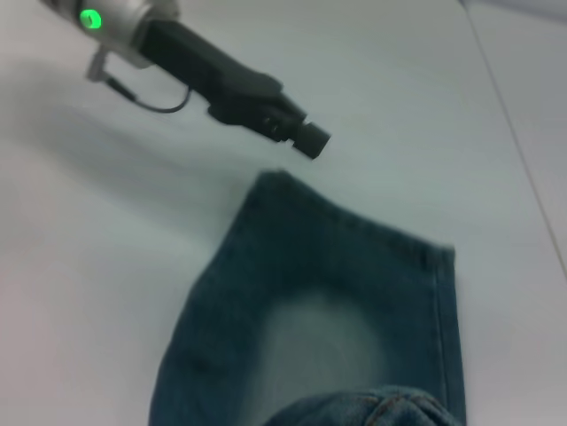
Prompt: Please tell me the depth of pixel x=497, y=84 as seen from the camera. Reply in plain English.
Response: That's 0.689 m.

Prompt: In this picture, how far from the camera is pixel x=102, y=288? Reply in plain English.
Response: 0.392 m from the camera.

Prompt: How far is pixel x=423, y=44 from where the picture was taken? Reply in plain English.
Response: Approximately 0.704 m.

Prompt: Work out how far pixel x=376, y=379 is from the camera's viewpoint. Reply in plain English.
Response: Looks like 0.396 m.

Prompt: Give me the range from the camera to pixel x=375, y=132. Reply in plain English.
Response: 0.574 m or so.

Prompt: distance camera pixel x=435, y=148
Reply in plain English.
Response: 0.581 m from the camera.

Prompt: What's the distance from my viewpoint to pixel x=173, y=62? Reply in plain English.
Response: 0.369 m or so.

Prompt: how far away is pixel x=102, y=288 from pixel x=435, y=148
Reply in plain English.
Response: Roughly 0.371 m.

